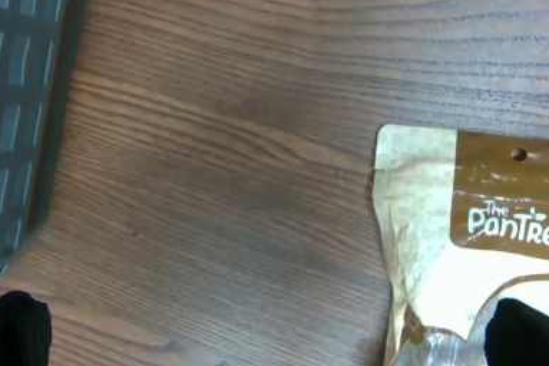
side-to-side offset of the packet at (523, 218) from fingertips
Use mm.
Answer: 139 mm to the right.
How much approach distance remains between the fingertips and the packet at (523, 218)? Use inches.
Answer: 5.3 in.
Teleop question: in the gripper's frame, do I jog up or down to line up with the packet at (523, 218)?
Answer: Down.
